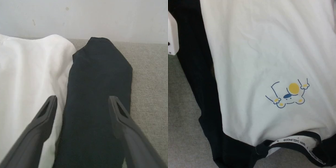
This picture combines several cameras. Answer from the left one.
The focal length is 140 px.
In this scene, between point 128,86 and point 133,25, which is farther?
point 133,25

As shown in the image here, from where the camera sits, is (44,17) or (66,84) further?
(44,17)

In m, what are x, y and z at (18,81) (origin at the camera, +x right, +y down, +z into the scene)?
(-0.097, -0.004, 0.198)

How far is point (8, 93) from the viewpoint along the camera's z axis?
0.604 ft

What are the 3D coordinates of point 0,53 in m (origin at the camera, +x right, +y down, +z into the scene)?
(-0.166, -0.061, 0.265)

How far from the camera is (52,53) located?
0.786 feet

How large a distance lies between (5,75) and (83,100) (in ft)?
0.444

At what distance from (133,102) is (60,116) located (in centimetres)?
9.9

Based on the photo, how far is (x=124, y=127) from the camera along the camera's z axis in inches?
3.01

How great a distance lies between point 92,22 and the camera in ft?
1.465

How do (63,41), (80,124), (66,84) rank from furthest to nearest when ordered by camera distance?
(63,41) → (66,84) → (80,124)

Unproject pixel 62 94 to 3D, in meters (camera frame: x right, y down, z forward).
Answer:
(-0.028, 0.015, 0.180)

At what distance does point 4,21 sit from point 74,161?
0.549m

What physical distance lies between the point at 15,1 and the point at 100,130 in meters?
0.491

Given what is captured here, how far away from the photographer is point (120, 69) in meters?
0.219

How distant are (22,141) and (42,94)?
111 mm

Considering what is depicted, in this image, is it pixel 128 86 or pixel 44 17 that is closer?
pixel 128 86

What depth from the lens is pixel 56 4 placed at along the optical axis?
421 millimetres

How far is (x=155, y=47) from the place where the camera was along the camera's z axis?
33.4 centimetres

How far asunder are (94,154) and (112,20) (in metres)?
0.421

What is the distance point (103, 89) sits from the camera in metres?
0.183

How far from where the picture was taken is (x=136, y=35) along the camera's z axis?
459 millimetres

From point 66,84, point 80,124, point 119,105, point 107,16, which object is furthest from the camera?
point 107,16
